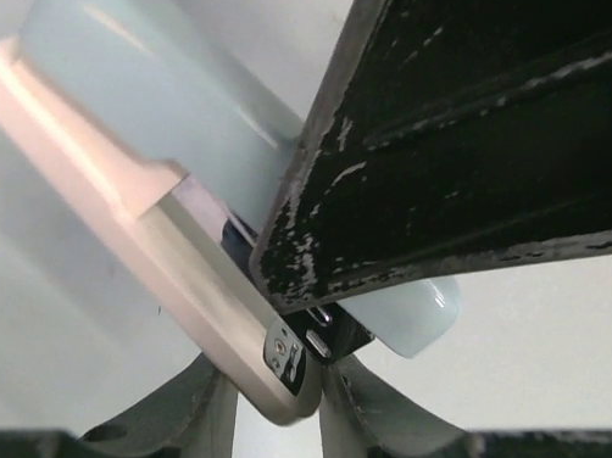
> Where along the depth axis is the point at [435, 379], counting from the camera?
21.9 cm
> i need the depth for the point at [584, 313]
22.5 cm
> How far is the point at [0, 204] located from the point at [3, 308]?
4.8 cm
> If I'm looking through this camera, how far away is the point at [543, 398]?
22.3 cm
> What's the range from the camera to the point at [55, 327]?
20.9 cm
